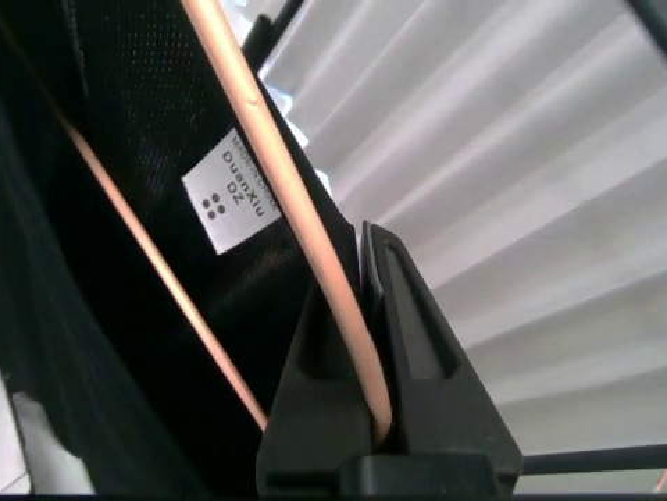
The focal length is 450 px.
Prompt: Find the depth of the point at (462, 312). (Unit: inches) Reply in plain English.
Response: The point at (462, 312) is at a depth of 49.4 in.

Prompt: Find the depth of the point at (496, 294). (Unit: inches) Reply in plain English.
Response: The point at (496, 294) is at a depth of 45.8 in.

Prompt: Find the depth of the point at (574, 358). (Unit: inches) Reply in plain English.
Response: The point at (574, 358) is at a depth of 41.2 in.

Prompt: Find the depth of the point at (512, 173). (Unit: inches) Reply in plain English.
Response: The point at (512, 173) is at a depth of 42.3 in.

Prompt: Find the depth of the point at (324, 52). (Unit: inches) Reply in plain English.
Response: The point at (324, 52) is at a depth of 59.3 in.

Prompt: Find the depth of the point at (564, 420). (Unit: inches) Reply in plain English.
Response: The point at (564, 420) is at a depth of 42.9 in.

